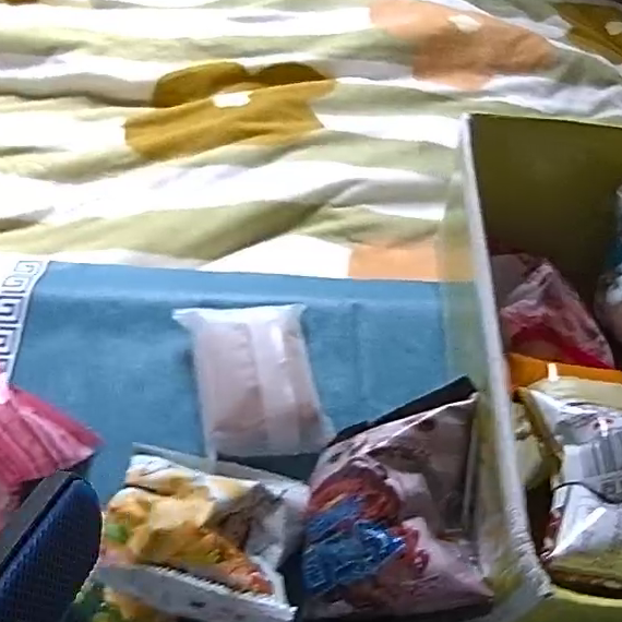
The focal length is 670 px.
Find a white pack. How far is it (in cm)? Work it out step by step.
Position in the image: (259, 377)
Endpoints: (198, 393), (311, 365)
Apparent size = √((311 − 198)² + (393 − 365)²) = 116 px
Physical size ≈ 7.0 cm
Distance = focal length × physical size ÷ apparent size = 670 × 7.0 ÷ 116 = 40.4 cm
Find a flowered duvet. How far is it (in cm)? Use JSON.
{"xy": [128, 104], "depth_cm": 86.2}
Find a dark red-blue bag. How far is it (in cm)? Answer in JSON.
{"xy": [401, 518], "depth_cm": 29.9}
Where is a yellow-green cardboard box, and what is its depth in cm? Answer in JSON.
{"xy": [488, 322], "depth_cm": 31.7}
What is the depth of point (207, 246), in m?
0.704
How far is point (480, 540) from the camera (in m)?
0.291
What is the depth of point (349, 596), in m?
0.289
